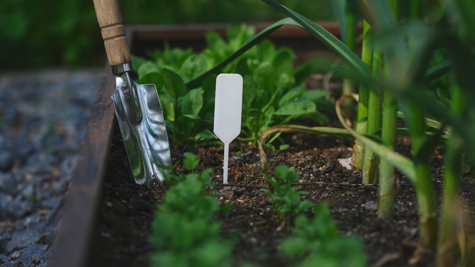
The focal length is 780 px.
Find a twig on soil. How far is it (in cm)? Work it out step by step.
Location: (313, 183)
Endpoints: (217, 185), (412, 185)
Apparent size = 412 − 217 = 195 px
True size ≈ 22.5 cm
Distance = focal length × true size ÷ apparent size = 780 × 22.5 ÷ 195 = 90.0 cm
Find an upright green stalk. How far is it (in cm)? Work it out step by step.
Location: (452, 189)
Endpoints: (447, 265), (458, 88)
Apparent size = √((458 − 447)² + (265 − 88)²) = 177 px
True size ≈ 16.0 cm
Distance = focal length × true size ÷ apparent size = 780 × 16.0 ÷ 177 = 70.5 cm
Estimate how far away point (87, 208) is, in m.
0.722
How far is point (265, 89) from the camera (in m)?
1.133
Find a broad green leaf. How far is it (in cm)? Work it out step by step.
Location: (240, 52)
Endpoints: (187, 87), (290, 19)
Apparent size = √((290 − 187)² + (87 − 19)²) = 123 px
True size ≈ 15.5 cm
Distance = focal length × true size ÷ apparent size = 780 × 15.5 ÷ 123 = 98.3 cm
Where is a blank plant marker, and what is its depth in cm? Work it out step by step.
Location: (228, 112)
Endpoints: (224, 183), (229, 73)
Apparent size = √((229 − 224)² + (183 − 73)²) = 110 px
True size ≈ 12.8 cm
Distance = focal length × true size ÷ apparent size = 780 × 12.8 ÷ 110 = 90.8 cm
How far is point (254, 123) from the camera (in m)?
1.040
